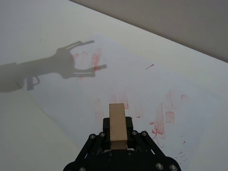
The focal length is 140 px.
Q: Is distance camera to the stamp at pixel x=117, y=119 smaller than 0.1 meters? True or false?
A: false
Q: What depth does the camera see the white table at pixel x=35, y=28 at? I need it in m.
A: 0.370 meters
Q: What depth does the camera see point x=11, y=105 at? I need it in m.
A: 0.218 meters
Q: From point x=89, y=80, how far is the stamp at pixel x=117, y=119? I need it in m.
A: 0.122 meters
